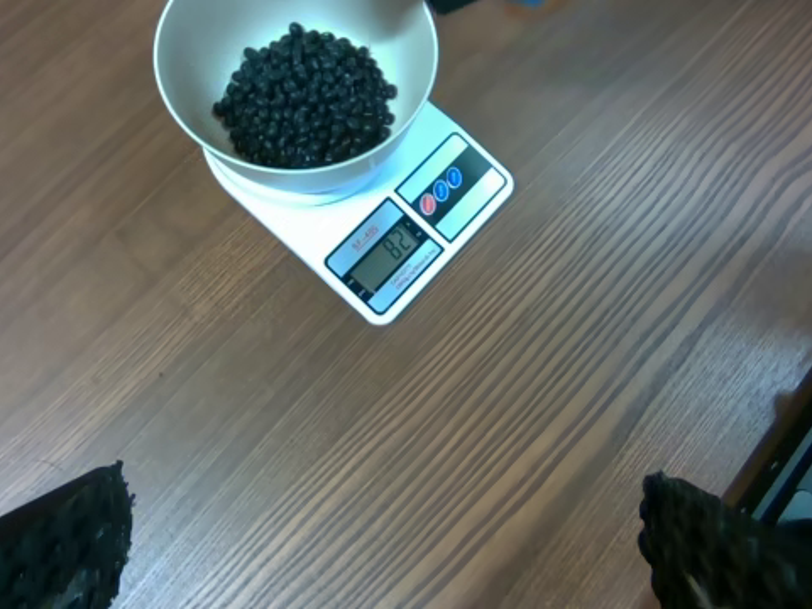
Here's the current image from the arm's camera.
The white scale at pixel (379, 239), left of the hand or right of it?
With the gripper as reference, the white scale at pixel (379, 239) sits to the left.

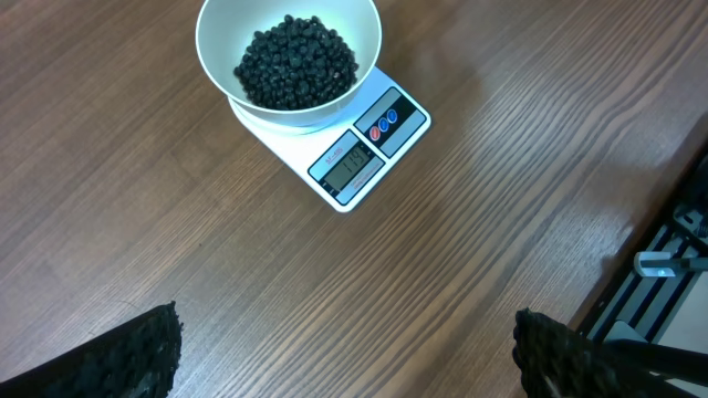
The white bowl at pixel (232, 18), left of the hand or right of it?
With the gripper as reference, the white bowl at pixel (232, 18) sits to the left.

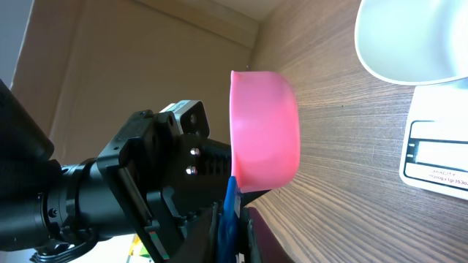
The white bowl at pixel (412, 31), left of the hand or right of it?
With the gripper as reference, the white bowl at pixel (412, 31) sits to the right.

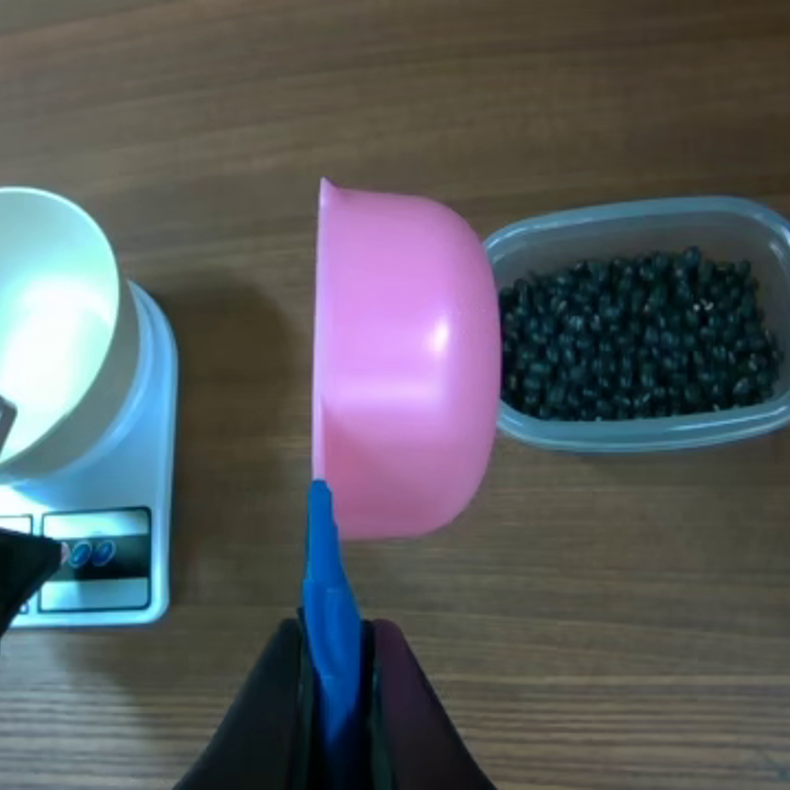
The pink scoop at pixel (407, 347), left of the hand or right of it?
With the gripper as reference, the pink scoop at pixel (407, 347) sits to the right.

